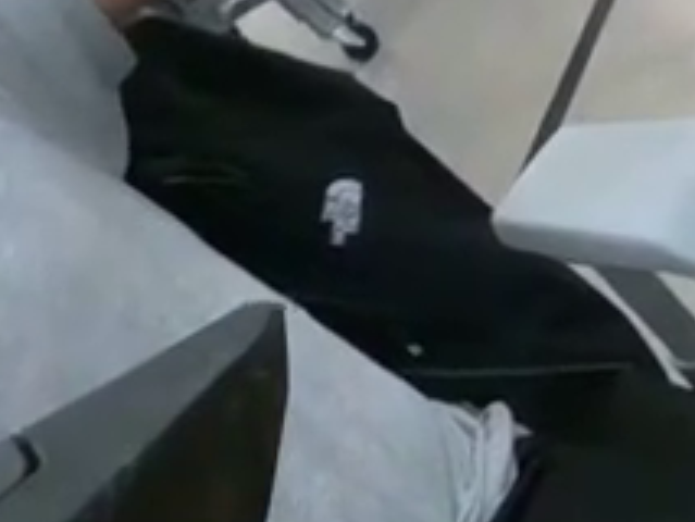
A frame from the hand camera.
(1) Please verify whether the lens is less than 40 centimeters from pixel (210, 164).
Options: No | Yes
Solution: No
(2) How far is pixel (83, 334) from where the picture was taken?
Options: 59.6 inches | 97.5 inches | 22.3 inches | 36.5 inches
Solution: 22.3 inches
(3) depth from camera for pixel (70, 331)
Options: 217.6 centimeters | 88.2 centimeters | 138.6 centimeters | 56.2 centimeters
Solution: 56.2 centimeters
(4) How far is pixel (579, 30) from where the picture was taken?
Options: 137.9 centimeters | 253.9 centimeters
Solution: 253.9 centimeters
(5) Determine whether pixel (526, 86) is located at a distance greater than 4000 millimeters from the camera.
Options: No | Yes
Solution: No
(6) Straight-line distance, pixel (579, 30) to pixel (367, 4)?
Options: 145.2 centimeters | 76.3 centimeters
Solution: 145.2 centimeters
